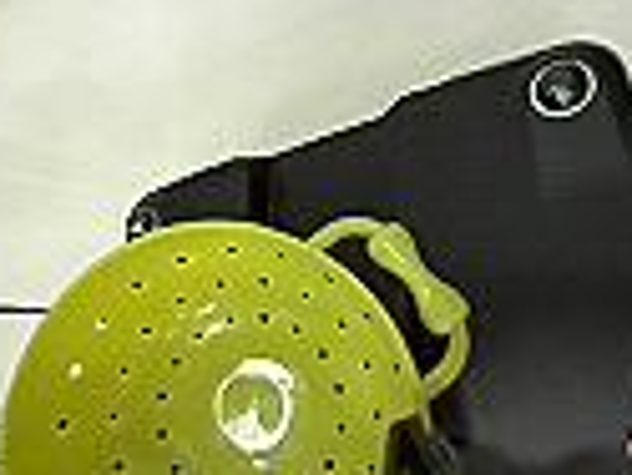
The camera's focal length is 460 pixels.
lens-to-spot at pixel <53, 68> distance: 112.9 cm
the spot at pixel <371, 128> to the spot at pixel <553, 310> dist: 29.6 cm
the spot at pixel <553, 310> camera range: 36.4 cm
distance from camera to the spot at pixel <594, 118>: 37.8 cm
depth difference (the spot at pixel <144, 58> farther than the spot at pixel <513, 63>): 62.4 cm
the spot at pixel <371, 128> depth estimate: 54.9 cm
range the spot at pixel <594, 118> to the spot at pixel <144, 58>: 95.6 cm
